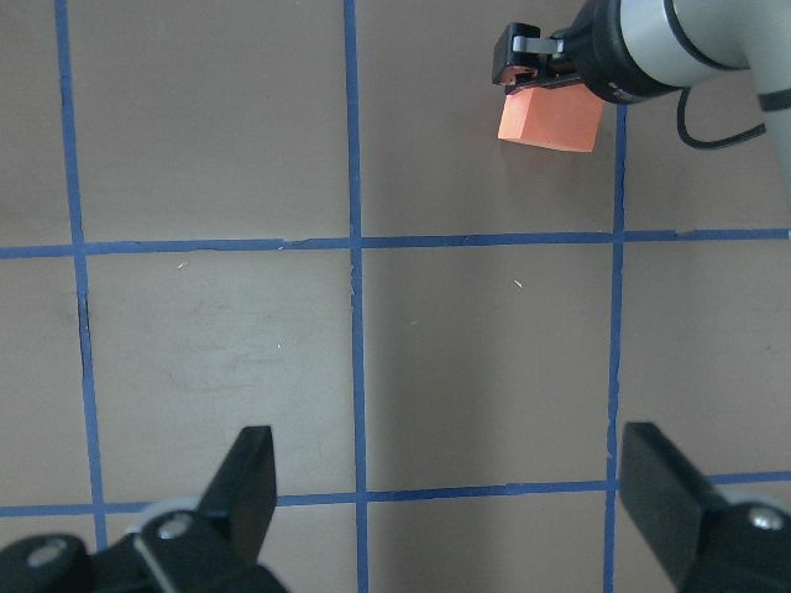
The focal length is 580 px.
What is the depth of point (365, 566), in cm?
55.2
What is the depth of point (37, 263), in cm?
50.1
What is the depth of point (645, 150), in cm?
52.1
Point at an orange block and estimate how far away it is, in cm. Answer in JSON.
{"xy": [559, 117], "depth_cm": 45.1}
